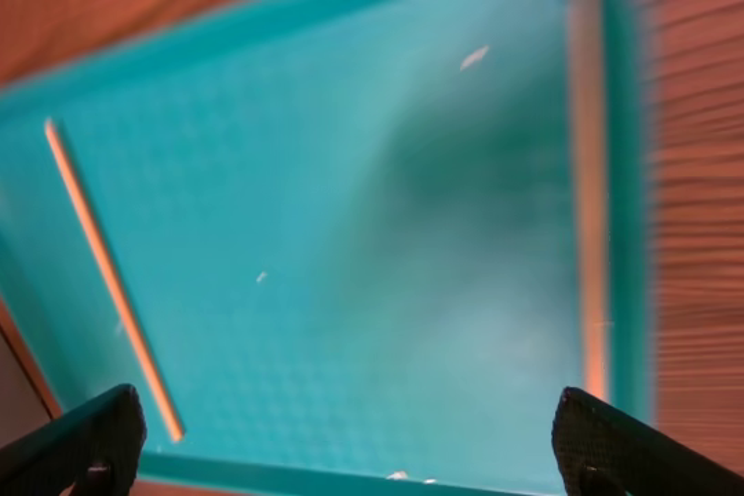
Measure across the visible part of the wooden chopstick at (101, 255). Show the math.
True size ≈ 24.8 cm
Edge pixels: (45, 122), (179, 440)
Apparent size = √((179 − 45)² + (440 − 122)²) = 345 px
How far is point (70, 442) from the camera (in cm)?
7.1
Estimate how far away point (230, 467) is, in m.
0.343
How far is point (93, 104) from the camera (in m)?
0.258
